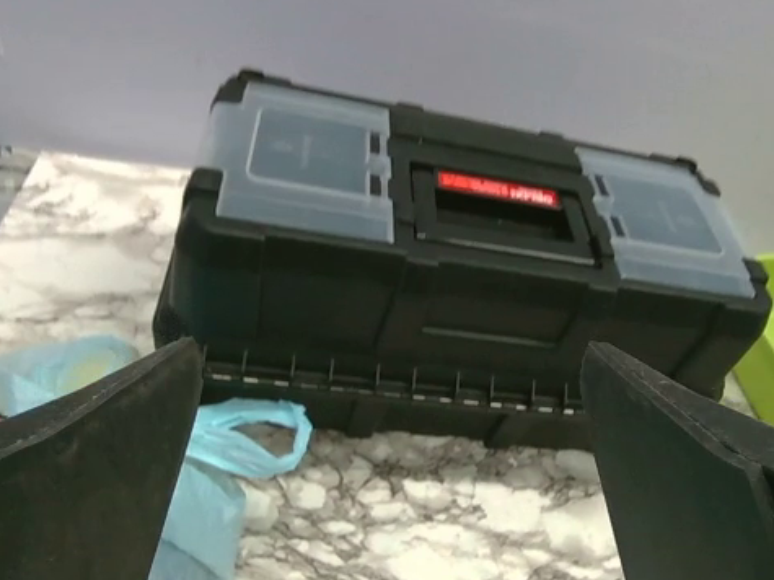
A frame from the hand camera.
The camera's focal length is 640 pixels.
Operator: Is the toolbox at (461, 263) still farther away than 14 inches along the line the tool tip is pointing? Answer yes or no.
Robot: No.
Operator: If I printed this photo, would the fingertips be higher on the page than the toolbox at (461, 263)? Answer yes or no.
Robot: No.
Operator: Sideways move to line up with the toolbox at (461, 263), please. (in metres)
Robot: 0.033 metres right.
